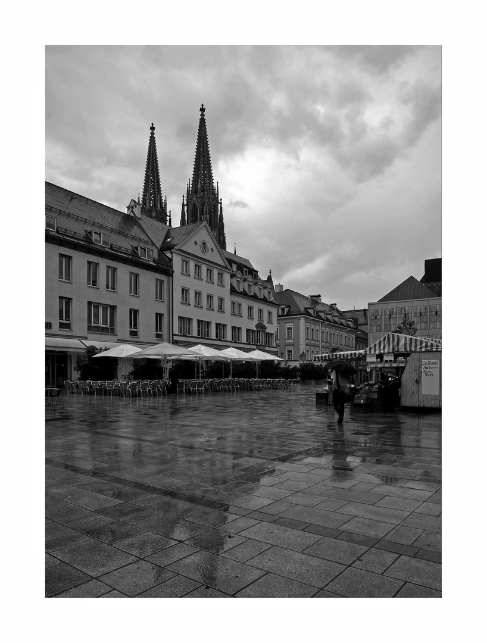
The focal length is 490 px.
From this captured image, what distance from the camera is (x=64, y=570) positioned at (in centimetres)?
388

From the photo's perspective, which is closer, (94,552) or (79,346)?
(94,552)

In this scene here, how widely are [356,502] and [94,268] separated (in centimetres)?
3361

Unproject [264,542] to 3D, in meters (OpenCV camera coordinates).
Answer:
(0.19, 1.99, 4.41)

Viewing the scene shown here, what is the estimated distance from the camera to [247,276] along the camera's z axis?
2360 inches

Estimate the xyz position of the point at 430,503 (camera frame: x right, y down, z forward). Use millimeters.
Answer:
(2142, 2087, 5594)

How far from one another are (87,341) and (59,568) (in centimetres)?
3194

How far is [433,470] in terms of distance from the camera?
24.0ft

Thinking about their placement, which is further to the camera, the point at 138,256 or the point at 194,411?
the point at 138,256

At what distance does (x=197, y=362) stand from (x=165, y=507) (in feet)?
100

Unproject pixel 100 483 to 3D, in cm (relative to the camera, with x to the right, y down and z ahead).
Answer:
(-197, 224, 675)

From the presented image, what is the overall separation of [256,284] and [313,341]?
20593mm

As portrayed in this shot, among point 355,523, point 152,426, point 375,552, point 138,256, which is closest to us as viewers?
point 375,552

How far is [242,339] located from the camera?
57.2m

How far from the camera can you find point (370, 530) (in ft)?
15.4

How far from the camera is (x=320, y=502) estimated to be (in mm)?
5676

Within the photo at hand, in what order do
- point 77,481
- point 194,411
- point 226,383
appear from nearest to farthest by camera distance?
point 77,481, point 194,411, point 226,383

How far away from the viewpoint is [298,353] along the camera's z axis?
246ft

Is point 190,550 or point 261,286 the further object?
point 261,286

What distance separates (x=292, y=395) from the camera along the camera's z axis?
89.7 ft

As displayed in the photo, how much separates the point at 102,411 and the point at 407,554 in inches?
590

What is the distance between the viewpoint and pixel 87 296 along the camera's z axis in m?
35.3

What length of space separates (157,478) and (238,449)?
8.57 ft
